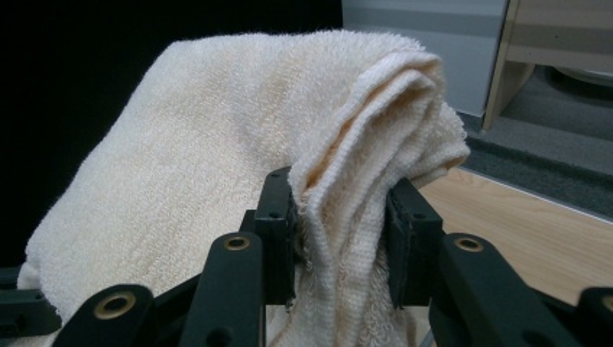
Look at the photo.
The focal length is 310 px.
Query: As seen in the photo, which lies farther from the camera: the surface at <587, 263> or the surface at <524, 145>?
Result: Ranking the surface at <587, 263> and the surface at <524, 145> by depth, the farther comes out as the surface at <524, 145>.
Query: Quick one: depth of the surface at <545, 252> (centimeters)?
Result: In camera coordinates, the surface at <545, 252> has a depth of 32.9 cm.
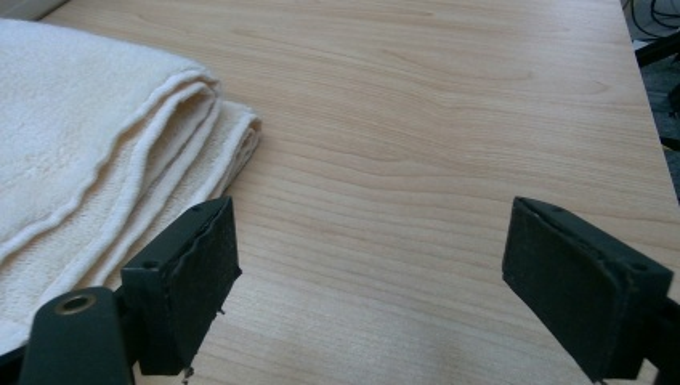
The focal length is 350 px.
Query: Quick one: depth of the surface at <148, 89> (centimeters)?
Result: In camera coordinates, the surface at <148, 89> has a depth of 14.0 cm.
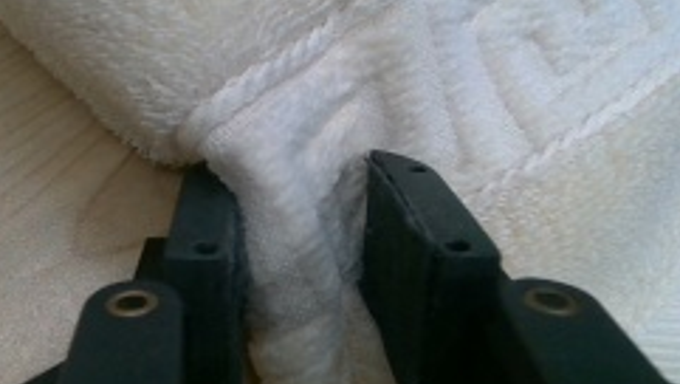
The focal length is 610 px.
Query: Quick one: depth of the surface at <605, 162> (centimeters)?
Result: In camera coordinates, the surface at <605, 162> has a depth of 12.0 cm.
